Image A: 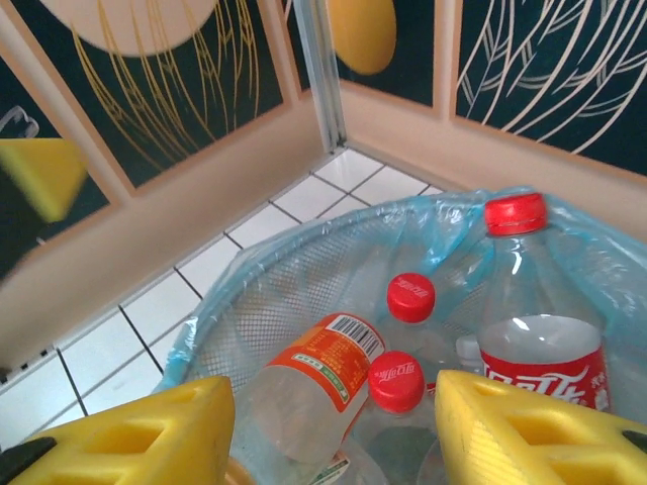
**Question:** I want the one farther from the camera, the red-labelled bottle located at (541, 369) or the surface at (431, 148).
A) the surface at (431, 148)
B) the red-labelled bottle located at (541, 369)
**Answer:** A

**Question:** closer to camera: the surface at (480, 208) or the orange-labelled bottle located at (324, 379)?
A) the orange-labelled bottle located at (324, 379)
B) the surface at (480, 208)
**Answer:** A

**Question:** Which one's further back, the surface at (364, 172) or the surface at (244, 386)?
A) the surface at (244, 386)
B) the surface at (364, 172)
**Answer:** B

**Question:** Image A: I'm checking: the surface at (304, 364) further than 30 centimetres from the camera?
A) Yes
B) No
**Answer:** B

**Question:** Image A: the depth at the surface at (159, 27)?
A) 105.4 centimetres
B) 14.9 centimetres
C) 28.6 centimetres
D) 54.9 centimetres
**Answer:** D

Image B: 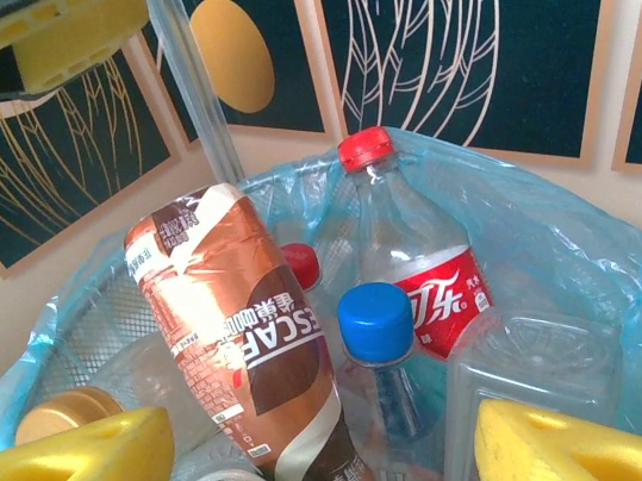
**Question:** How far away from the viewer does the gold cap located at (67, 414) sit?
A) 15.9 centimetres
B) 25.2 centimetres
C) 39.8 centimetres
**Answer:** A

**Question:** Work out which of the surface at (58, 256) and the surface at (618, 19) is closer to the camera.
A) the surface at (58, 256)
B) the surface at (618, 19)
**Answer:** B

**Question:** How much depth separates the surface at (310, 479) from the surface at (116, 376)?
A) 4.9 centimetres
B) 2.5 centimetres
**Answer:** A

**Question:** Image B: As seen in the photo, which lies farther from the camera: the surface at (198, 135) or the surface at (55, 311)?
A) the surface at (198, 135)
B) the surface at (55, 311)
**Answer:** A

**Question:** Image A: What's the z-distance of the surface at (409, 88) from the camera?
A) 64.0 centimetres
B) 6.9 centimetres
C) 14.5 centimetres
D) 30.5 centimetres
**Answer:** A

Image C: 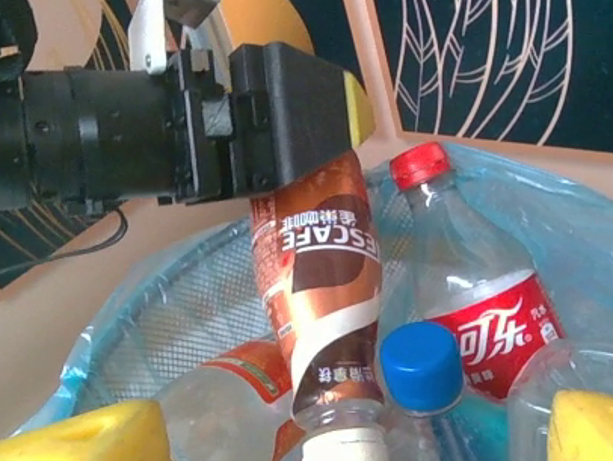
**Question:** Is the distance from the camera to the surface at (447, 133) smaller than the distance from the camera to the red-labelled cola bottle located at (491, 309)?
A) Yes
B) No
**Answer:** B

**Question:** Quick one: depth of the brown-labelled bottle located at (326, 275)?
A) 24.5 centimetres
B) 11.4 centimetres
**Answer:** A

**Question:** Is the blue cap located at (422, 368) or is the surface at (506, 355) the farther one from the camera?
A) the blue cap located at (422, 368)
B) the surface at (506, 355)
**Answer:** B

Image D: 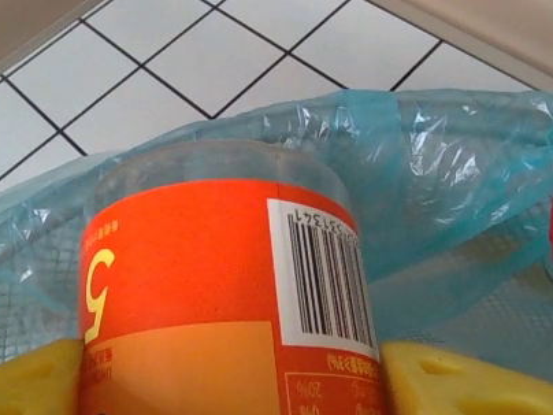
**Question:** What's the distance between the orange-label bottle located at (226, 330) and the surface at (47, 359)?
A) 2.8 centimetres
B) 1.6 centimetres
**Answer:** A

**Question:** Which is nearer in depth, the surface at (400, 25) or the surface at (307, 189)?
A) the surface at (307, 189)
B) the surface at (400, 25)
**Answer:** A

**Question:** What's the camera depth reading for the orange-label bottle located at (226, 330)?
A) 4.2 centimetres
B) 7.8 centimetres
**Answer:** B

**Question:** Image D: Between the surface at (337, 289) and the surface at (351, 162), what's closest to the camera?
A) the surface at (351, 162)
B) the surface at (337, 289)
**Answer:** B

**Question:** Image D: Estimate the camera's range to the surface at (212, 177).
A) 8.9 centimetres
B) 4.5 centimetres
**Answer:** A

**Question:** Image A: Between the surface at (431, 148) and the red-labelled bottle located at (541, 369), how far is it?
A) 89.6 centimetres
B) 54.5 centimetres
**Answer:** B

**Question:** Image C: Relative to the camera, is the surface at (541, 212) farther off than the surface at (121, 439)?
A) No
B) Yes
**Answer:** B

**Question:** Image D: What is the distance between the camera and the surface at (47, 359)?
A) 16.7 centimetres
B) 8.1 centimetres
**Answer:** B

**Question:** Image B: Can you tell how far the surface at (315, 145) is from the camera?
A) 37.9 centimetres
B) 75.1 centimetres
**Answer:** B

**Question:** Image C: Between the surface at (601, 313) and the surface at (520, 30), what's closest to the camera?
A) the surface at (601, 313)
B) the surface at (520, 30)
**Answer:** A

